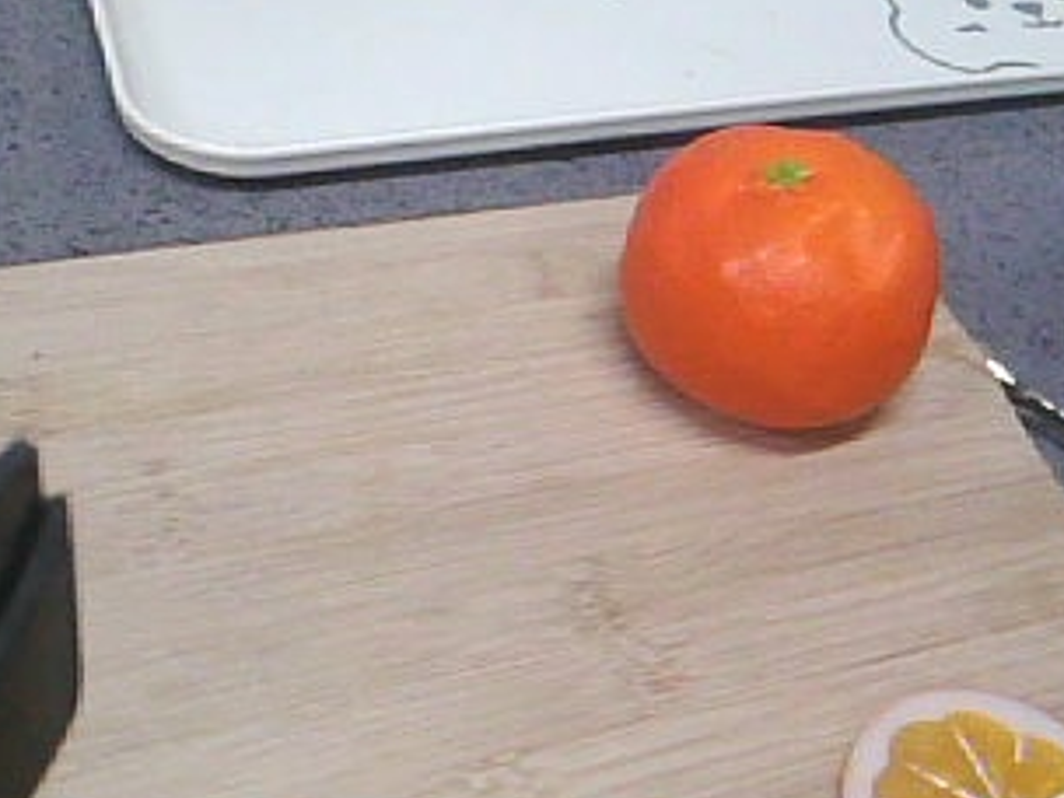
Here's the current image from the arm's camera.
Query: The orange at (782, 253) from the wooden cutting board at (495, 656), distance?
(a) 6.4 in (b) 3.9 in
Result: b
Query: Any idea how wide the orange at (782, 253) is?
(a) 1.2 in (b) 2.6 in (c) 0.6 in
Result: b
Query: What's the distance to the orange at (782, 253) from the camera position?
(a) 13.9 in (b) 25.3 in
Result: a
